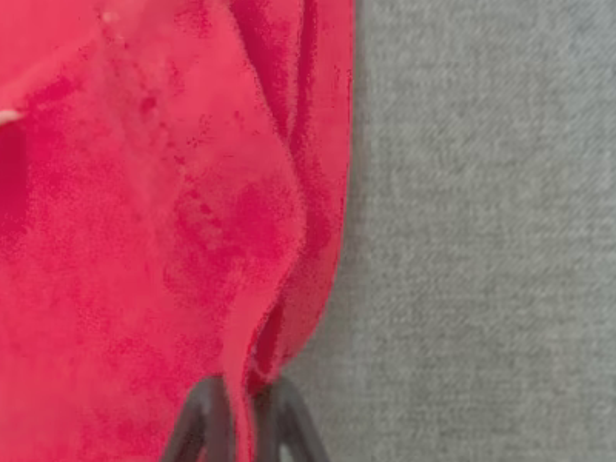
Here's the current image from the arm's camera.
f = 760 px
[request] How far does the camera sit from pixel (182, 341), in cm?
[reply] 12.7 cm
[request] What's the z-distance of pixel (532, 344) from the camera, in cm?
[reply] 12.7 cm
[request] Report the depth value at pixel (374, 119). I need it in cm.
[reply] 13.7 cm
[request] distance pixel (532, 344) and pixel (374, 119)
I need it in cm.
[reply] 4.7 cm
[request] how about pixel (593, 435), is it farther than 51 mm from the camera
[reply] yep
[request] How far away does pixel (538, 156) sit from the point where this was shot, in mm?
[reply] 133 mm
